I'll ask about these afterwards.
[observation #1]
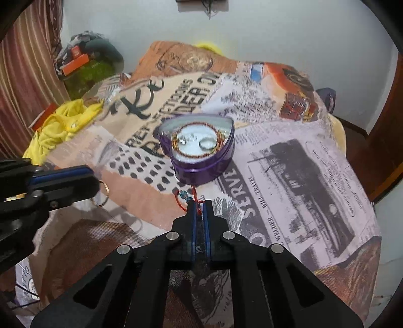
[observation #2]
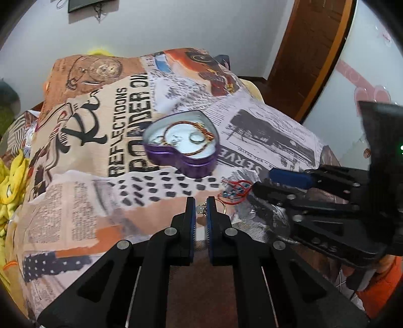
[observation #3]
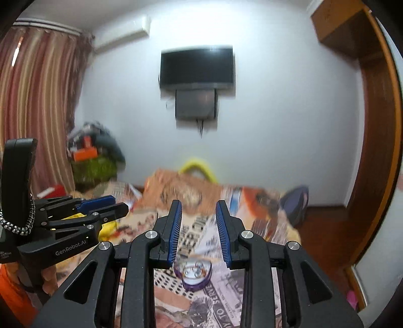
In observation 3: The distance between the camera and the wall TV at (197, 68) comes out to 1277 millimeters.
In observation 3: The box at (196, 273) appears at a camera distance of 332 millimeters.
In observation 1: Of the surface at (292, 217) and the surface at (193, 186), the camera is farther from the surface at (193, 186).
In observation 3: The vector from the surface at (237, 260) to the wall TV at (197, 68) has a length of 1563 millimeters.
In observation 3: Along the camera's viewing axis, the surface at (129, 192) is 1089 millimeters out.
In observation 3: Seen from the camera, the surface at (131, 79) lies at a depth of 1491 millimeters.
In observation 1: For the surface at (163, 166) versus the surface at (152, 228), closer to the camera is the surface at (152, 228).
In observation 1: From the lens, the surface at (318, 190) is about 143 millimeters away.
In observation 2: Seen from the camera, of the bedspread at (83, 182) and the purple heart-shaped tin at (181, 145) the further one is the purple heart-shaped tin.
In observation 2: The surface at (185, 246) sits 72 millimeters from the camera.
